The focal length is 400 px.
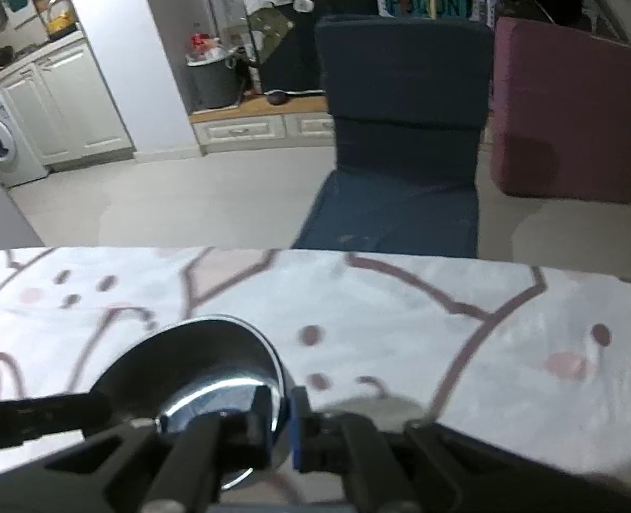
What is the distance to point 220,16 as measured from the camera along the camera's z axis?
1942 millimetres

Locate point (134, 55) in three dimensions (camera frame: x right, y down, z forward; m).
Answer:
(-0.903, -1.075, 1.739)

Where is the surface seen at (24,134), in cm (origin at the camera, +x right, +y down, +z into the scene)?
(-200.9, -93.8, 218.6)

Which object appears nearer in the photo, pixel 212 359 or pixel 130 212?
pixel 212 359

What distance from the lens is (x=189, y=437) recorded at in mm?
79

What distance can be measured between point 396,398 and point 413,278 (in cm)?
12.6

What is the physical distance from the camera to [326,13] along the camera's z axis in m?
1.576

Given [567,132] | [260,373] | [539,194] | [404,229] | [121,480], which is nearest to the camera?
[121,480]

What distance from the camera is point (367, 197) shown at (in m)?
1.019

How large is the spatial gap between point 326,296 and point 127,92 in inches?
82.16

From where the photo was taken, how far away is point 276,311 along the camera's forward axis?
374 mm

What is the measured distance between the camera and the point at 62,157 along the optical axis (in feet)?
7.756

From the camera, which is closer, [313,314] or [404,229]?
[313,314]

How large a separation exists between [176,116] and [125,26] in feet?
1.980

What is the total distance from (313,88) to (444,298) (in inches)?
69.23

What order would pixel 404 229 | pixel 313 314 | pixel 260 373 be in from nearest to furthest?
pixel 260 373 → pixel 313 314 → pixel 404 229

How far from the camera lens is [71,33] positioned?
1.657 metres

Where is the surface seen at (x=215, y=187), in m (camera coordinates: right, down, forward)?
(-0.485, -0.348, 1.922)

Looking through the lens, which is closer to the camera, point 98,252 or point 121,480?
point 121,480

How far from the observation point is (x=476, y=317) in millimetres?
341

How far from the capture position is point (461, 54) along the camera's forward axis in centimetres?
74.8

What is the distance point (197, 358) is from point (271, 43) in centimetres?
190.4

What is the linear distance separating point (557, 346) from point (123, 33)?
7.106 ft
